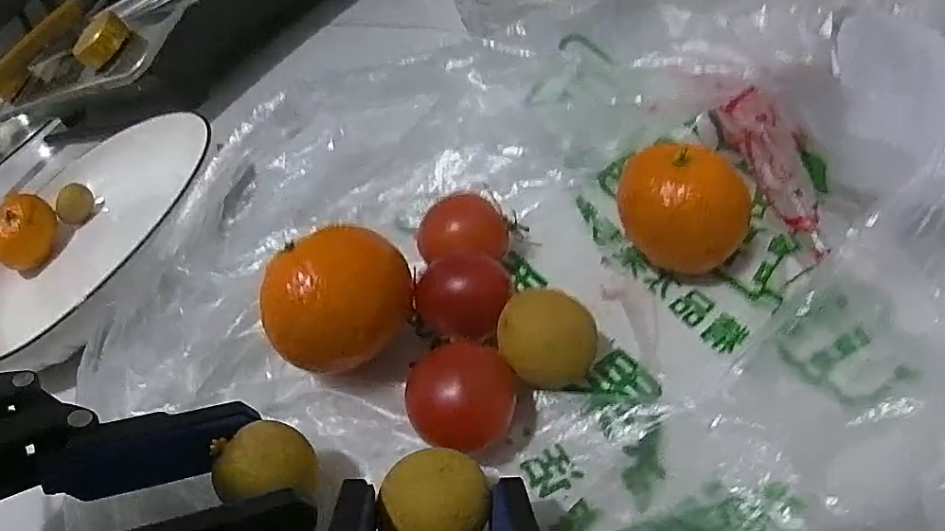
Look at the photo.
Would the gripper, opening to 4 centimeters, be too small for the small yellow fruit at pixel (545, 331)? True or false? False.
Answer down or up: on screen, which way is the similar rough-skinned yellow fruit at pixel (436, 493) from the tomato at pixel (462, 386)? Down.
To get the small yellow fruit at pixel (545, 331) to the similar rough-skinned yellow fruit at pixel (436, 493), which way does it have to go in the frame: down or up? Down.
